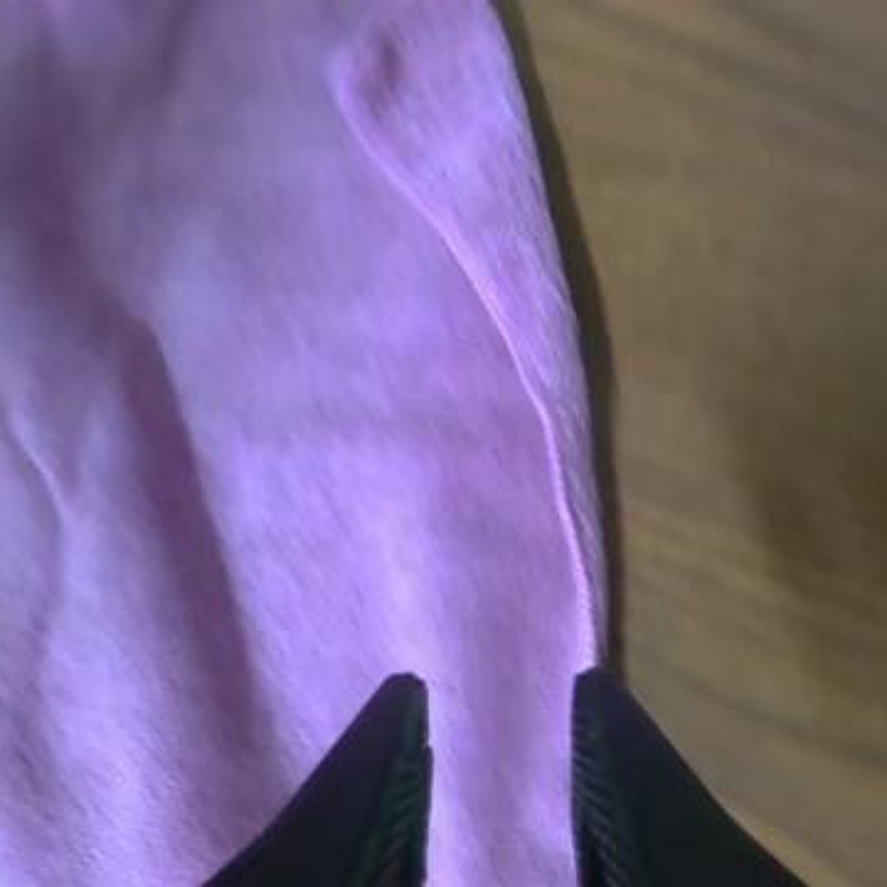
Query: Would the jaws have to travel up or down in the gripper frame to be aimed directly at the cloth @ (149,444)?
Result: down
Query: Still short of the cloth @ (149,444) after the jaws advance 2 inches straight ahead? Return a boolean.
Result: true
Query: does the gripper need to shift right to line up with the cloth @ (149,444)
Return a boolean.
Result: false
